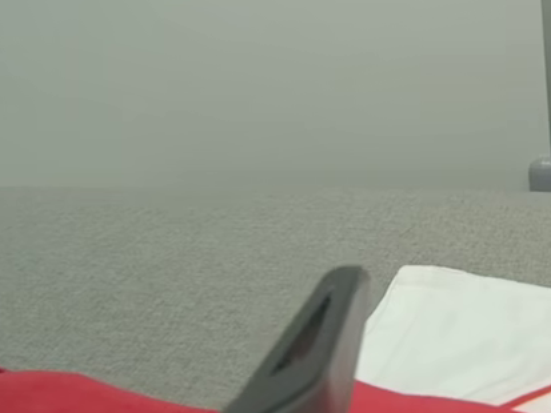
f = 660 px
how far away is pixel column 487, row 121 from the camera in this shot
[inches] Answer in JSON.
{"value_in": 25.7}

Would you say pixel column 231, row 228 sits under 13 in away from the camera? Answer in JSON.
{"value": false}

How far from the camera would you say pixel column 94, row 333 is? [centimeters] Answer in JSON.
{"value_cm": 35.6}

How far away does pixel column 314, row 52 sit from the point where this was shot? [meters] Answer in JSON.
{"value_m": 0.716}

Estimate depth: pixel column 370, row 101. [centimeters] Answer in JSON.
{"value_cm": 71.2}

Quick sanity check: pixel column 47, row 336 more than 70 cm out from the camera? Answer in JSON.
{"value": false}

